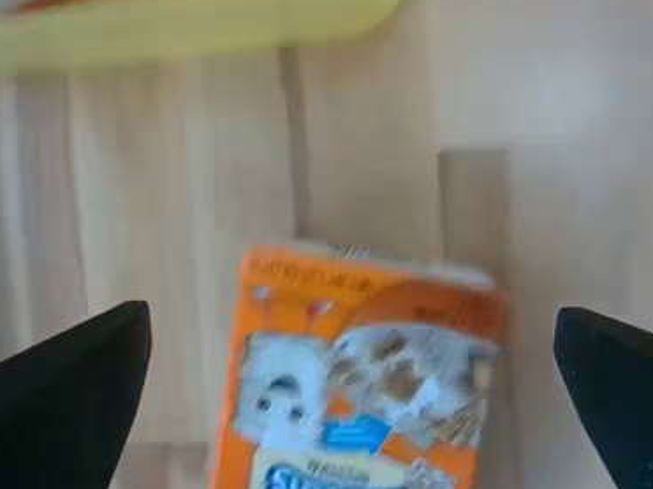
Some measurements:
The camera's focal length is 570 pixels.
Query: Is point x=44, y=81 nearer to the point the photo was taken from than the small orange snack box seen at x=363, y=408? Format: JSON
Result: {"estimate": false}
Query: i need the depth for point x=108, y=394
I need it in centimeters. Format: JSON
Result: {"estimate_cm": 8.8}
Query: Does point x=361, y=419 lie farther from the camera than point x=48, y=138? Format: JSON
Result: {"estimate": false}
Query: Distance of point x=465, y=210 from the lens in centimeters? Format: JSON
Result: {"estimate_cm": 19.2}
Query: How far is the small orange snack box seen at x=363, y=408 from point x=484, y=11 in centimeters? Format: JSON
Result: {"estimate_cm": 13.2}
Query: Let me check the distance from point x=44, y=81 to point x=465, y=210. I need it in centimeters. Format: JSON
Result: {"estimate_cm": 15.9}
